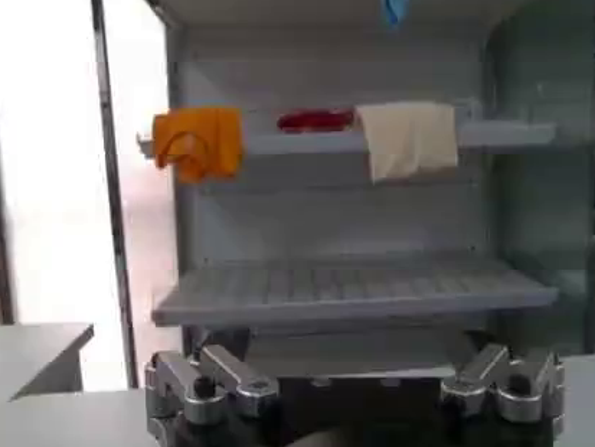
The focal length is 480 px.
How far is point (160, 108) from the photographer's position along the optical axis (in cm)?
150.1

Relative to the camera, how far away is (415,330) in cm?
140.4

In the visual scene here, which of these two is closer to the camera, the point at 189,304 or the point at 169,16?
the point at 189,304

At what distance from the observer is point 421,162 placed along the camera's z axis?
99.7cm

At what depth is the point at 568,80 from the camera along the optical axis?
97.4 cm

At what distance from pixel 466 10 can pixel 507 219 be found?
569 millimetres

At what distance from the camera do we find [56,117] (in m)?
1.594

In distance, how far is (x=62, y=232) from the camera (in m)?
1.648

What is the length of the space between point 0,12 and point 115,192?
108.4 centimetres

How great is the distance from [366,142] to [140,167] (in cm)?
83.8

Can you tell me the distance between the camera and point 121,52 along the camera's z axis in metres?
1.518

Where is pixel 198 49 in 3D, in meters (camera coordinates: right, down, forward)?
(-0.280, -0.491, 1.349)

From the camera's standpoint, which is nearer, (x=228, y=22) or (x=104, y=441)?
(x=104, y=441)

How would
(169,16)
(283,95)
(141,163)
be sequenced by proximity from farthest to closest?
(141,163) > (283,95) > (169,16)

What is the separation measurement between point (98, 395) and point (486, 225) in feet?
3.836

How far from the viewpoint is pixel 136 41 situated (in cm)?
150.1

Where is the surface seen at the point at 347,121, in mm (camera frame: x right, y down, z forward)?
(116, -232, 1079)

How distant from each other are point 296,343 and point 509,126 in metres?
0.831

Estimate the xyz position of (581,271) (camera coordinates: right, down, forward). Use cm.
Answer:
(59.3, 10.1, 96.3)

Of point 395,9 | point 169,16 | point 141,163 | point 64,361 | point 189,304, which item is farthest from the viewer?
point 141,163

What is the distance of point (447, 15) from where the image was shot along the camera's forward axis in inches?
49.50

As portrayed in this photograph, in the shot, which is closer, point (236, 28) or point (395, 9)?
point (395, 9)

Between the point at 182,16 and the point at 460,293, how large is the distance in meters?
0.966
